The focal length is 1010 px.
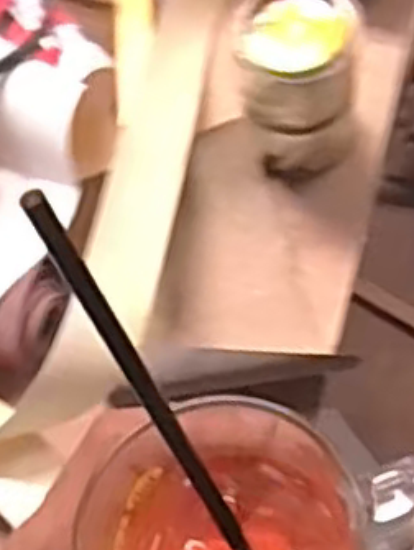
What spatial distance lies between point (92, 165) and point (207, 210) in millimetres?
79

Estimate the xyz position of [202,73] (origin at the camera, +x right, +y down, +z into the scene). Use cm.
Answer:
(-0.2, -13.7, 70.7)

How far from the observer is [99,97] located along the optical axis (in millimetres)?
684

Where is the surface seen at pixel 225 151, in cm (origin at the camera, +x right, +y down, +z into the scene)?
(1.3, -8.1, 67.8)

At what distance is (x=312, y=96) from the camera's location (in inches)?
24.04

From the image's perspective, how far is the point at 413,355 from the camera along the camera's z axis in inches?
61.68

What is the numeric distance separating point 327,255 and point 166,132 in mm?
130

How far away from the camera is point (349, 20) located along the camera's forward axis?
0.595 metres

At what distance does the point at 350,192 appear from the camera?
2.220 feet

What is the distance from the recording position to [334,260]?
656 millimetres

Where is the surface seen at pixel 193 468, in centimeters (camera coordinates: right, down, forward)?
(-0.4, 5.3, 27.4)

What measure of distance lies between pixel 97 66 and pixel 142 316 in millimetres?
202

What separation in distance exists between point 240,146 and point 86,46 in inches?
4.90

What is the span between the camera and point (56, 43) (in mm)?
700

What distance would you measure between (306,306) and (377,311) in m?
1.001

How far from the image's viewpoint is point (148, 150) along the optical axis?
2.100 ft

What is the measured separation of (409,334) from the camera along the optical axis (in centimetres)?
159.3
